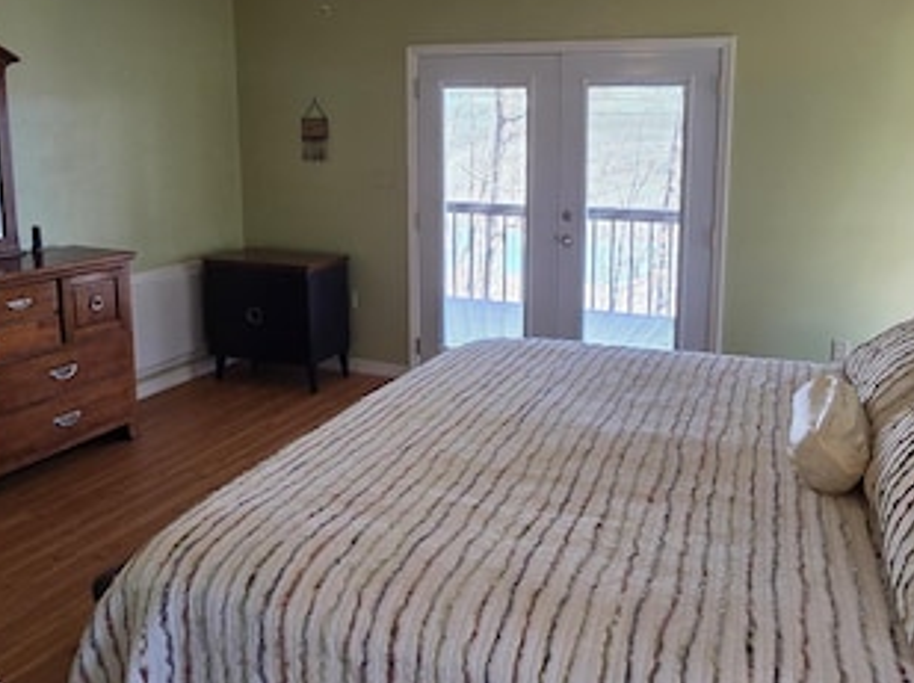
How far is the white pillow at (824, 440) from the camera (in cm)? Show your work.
Edge pixels: (829, 371), (829, 495)
Actual size ≈ 27.4 cm
Apparent size = 495 - 371 = 124 px
Focal length ≈ 800 px
Distance = focal length × actual size / apparent size = 800 × 27.4 / 124 = 176.8 cm
